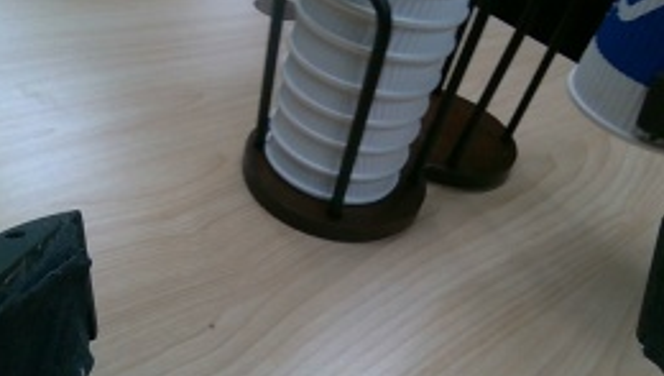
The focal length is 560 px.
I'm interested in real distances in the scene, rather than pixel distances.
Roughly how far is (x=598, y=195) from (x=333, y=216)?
0.214m

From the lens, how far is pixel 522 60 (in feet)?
1.833

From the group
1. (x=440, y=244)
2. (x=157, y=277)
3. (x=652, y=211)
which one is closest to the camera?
(x=157, y=277)

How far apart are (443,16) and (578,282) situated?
17.0cm

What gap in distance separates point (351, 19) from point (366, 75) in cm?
2.5

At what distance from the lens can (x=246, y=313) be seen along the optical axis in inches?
9.42

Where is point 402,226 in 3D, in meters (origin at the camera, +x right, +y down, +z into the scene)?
(0.038, 0.021, 0.303)

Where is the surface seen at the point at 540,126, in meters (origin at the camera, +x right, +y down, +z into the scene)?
(0.166, -0.048, 0.452)

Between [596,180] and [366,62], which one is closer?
[366,62]

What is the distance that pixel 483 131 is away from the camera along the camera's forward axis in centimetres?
39.5

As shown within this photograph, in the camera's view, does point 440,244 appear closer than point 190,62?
Yes

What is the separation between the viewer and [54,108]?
31.9 centimetres

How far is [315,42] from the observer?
0.832ft

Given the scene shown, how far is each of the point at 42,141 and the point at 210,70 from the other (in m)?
0.136

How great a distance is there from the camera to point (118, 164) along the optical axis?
0.962 ft

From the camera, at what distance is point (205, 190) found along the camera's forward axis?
295 mm

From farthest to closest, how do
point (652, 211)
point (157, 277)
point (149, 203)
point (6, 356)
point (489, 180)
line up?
1. point (652, 211)
2. point (489, 180)
3. point (149, 203)
4. point (157, 277)
5. point (6, 356)

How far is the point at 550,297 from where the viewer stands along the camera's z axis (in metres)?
0.296

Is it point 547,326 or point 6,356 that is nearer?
point 6,356

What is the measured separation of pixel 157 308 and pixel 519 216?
226mm

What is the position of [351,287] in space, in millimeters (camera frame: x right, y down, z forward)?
(9, 48, 266)

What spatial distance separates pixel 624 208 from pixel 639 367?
0.144m

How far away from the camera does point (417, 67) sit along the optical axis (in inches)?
10.02
